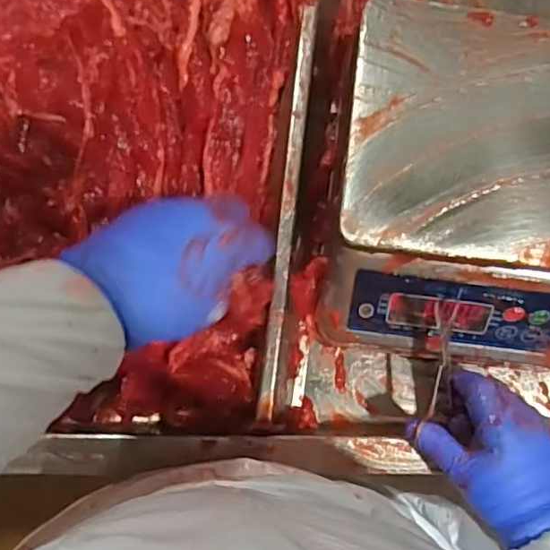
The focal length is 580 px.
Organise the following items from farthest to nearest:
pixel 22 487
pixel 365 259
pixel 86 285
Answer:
pixel 22 487 > pixel 365 259 > pixel 86 285

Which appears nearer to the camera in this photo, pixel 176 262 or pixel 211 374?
pixel 176 262

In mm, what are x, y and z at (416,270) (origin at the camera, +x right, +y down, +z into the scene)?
(116, -1, 469)

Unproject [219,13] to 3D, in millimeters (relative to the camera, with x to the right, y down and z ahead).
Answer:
(-44, -213, 531)

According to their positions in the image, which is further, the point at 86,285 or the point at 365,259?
the point at 365,259

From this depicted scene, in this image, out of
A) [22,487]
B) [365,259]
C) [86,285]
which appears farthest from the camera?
[22,487]

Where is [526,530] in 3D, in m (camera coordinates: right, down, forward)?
(0.198, 0.201, 0.420)

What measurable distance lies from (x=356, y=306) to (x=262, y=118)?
0.19m

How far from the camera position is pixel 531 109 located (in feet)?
1.46

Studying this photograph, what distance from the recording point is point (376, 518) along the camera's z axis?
0.34m

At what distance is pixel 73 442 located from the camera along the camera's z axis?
0.50 m

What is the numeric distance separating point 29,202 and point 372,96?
29.8 cm

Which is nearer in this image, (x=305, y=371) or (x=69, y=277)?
(x=69, y=277)

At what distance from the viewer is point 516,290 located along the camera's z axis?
1.520 ft

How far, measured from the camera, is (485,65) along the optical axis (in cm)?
45.4

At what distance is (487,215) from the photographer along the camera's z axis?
0.44m

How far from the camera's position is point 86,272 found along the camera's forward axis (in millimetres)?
350

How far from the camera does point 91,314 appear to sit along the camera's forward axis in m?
0.34

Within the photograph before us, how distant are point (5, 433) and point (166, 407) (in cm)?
23.9

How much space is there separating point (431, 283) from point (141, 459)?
0.29 metres

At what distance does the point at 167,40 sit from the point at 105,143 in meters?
0.11

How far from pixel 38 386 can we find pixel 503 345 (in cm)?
37.4

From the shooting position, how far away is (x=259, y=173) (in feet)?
1.82
